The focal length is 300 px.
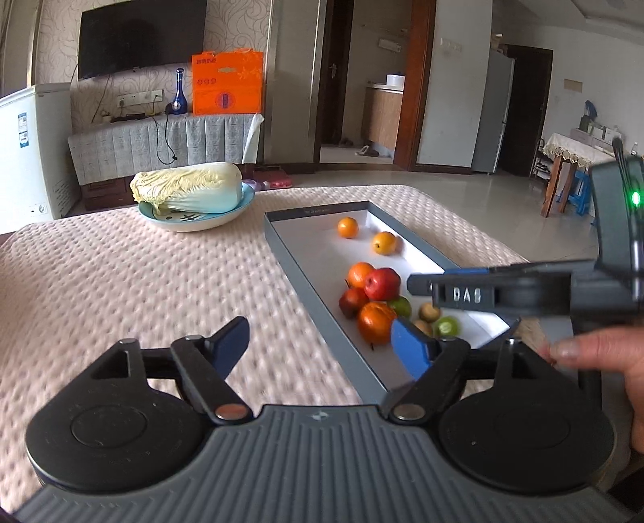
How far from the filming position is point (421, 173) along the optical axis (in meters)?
2.763

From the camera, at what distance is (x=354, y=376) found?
221 millimetres

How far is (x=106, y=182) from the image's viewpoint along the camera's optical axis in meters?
1.446

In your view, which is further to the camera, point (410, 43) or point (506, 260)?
point (410, 43)

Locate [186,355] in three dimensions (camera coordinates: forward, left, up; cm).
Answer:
(8.6, 4.3, -3.3)

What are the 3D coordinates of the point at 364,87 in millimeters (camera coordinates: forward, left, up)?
(3257, -533, 2010)

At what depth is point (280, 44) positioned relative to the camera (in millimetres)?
1729

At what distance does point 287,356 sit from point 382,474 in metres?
0.222

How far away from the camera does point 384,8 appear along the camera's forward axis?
271.9cm

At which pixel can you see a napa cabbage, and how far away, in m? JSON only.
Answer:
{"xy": [188, 192], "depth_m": 0.431}

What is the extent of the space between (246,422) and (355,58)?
12.473 ft

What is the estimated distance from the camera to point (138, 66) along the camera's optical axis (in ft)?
4.653

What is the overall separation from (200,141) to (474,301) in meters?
1.738

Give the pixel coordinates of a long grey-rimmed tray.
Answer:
(306, 277)

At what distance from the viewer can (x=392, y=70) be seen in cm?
321.0

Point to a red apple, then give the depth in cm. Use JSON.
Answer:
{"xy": [382, 284], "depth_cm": 27.5}

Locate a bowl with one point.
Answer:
(197, 219)

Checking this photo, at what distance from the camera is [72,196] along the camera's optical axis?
56.02 inches

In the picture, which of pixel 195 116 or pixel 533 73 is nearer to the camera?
pixel 195 116

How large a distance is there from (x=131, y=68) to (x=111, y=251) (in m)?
1.850

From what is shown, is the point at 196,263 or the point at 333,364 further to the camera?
the point at 196,263
